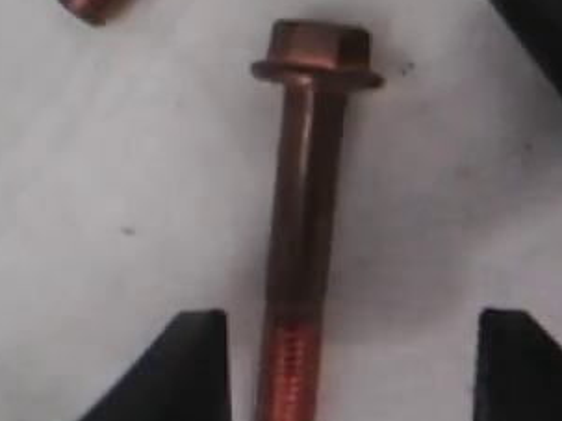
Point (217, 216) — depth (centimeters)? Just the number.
15.1
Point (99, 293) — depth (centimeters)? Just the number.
15.3
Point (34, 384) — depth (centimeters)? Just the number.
15.5
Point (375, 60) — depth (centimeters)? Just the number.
14.8
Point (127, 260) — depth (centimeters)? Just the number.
15.2
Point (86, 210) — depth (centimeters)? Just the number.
15.0
